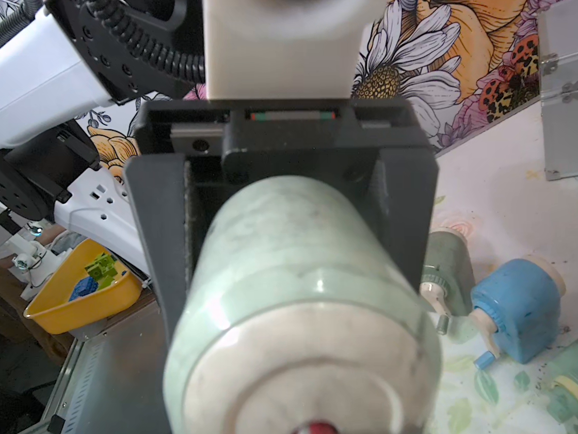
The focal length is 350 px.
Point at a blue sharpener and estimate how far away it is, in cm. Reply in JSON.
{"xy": [516, 309], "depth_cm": 31.6}
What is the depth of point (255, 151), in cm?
10.6
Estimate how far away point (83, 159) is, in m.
0.32
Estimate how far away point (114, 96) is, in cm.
23.0
